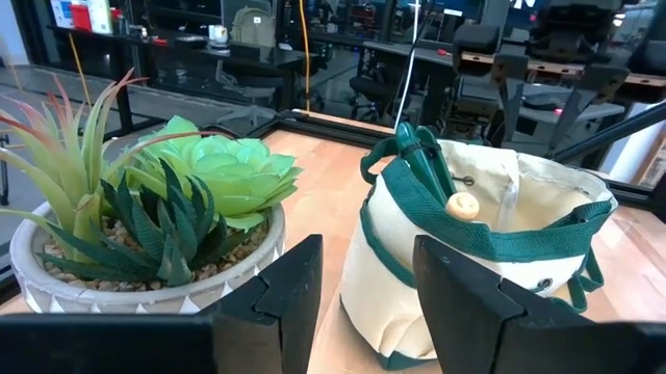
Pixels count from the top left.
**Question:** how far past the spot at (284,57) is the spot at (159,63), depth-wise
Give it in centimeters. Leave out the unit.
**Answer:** 90.0

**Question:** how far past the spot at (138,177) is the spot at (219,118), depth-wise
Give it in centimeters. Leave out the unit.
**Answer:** 289.5

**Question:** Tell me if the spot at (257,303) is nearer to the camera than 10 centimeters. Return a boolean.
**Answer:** true

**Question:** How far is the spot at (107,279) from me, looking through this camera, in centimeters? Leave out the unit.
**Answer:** 14.9

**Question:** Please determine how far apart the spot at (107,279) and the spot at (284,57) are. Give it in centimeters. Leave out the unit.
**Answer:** 224.7

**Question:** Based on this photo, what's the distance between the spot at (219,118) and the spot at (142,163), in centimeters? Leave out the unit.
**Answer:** 311.3

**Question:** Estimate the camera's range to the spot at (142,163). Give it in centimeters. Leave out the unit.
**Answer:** 15.0

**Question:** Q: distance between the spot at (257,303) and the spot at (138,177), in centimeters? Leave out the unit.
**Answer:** 11.1

